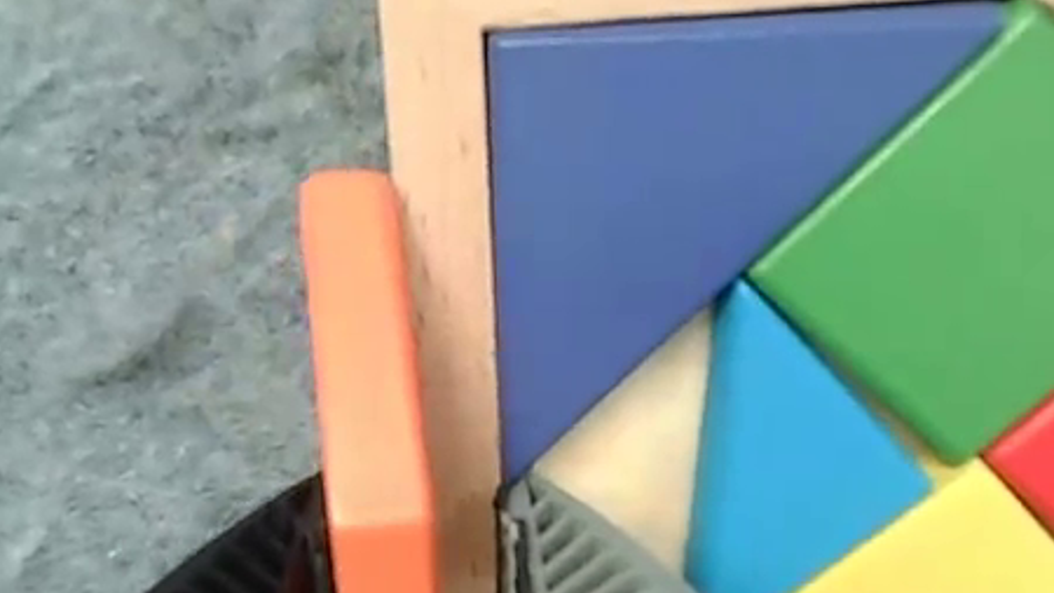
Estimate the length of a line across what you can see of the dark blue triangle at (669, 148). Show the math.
Real size ≈ 3.1 cm
Endpoints: (560, 29), (762, 250)
Size in pixels = √((762 − 560)² + (250 − 29)²) = 299 px
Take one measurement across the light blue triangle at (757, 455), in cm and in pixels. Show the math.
Real size ≈ 2.3 cm
Endpoints: (691, 518), (840, 380)
Size in pixels = √((840 − 691)² + (518 − 380)²) = 203 px
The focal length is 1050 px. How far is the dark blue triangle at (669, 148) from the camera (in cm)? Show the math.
Distance from the camera = focal length × real size ÷ size in pixels = 1050 × 3.1 ÷ 299 = 10.9 cm
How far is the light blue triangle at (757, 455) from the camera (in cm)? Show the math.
Distance from the camera = focal length × real size ÷ size in pixels = 1050 × 2.3 ÷ 203 = 11.9 cm
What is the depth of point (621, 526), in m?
0.124
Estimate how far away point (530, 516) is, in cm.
11.6
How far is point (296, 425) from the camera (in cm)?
12.3
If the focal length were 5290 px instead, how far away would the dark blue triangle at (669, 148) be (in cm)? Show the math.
Distance from the camera = focal length × real size ÷ size in pixels = 5290 × 3.1 ÷ 299 = 54.8 cm
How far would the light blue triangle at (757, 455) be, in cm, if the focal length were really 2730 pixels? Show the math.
Distance from the camera = focal length × real size ÷ size in pixels = 2730 × 2.3 ÷ 203 = 30.9 cm
